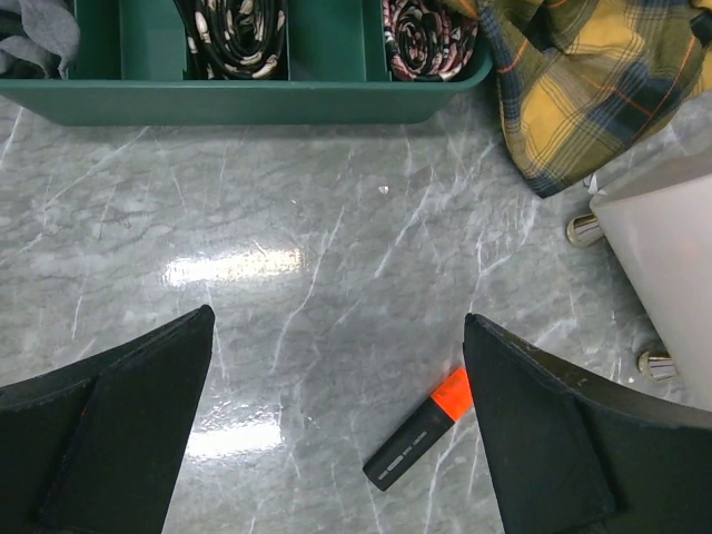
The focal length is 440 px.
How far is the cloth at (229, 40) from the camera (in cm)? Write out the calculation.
Actual size ≈ 5.6 cm
Opposite edges: (188, 40), (284, 40)
Size in the image = 284 - 188 = 96 px
Distance = focal length · actual size / size in the image = 440 · 5.6 / 96 = 25.7 cm
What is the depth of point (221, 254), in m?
0.315
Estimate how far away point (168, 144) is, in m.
0.313
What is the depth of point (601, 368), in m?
0.352
